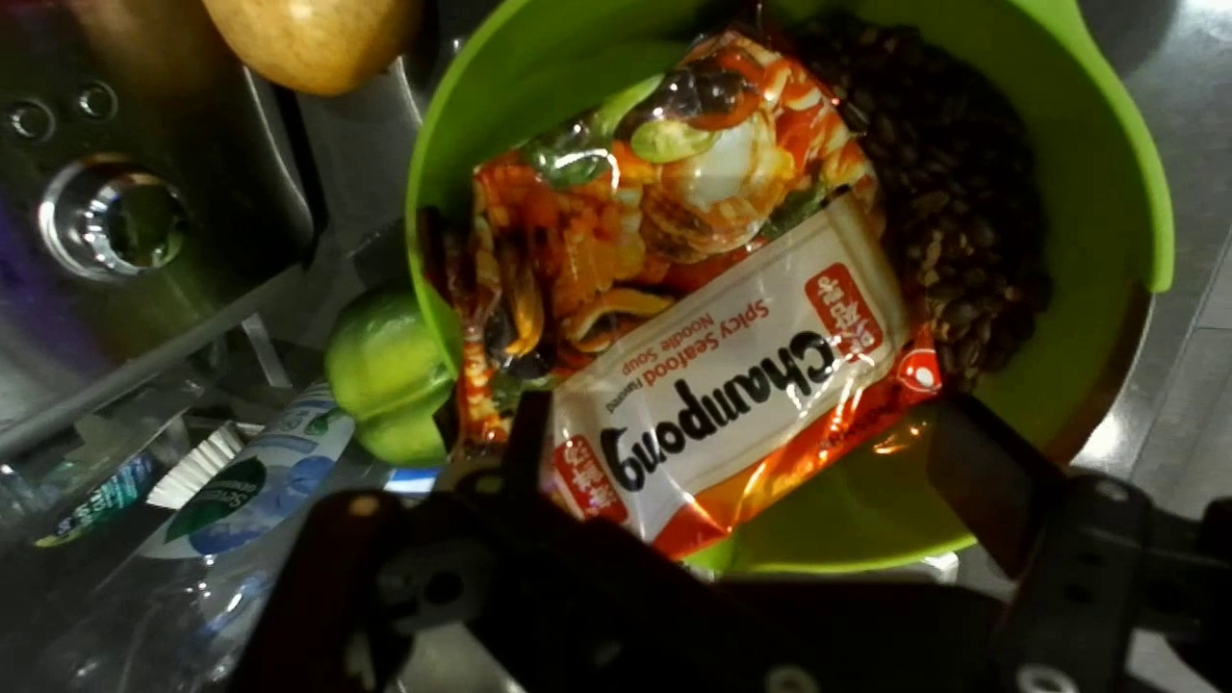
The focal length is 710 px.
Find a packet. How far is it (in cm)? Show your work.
Pixel: (674, 290)
Opposite edges: (462, 429), (880, 195)
Size in the image = √((880 − 462)² + (429 − 195)²) = 479 px
True size ≈ 13.8 cm
Distance = focal length × true size / size in the image = 710 × 13.8 / 479 = 20.5 cm
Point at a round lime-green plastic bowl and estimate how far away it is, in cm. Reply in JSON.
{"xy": [553, 51], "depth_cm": 19.8}
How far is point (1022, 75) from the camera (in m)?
0.18
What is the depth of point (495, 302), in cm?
19.2
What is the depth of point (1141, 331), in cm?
15.5
